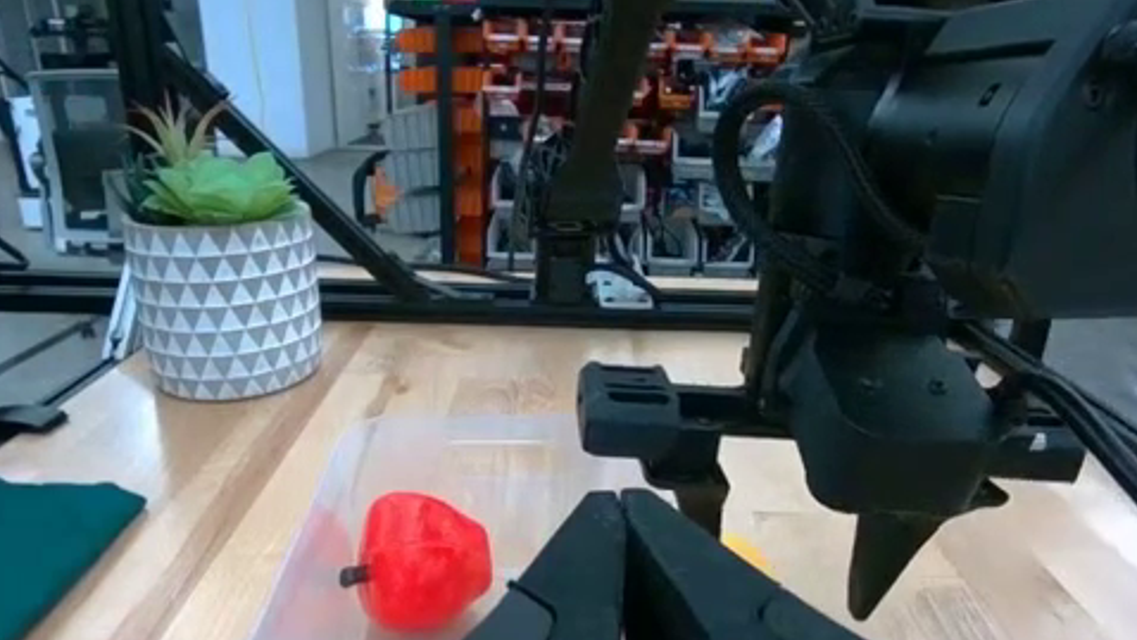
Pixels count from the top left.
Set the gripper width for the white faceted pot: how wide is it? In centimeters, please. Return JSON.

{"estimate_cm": 12.4}

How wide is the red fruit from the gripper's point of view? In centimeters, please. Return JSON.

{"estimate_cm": 5.6}

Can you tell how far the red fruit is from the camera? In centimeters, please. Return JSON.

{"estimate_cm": 33.1}

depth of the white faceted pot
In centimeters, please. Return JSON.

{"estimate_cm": 52.8}

